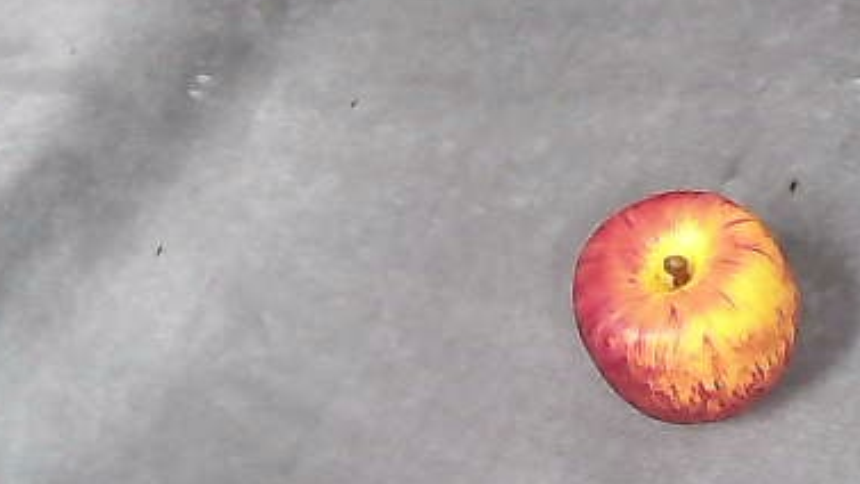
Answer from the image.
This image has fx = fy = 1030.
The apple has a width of 6.6 cm.
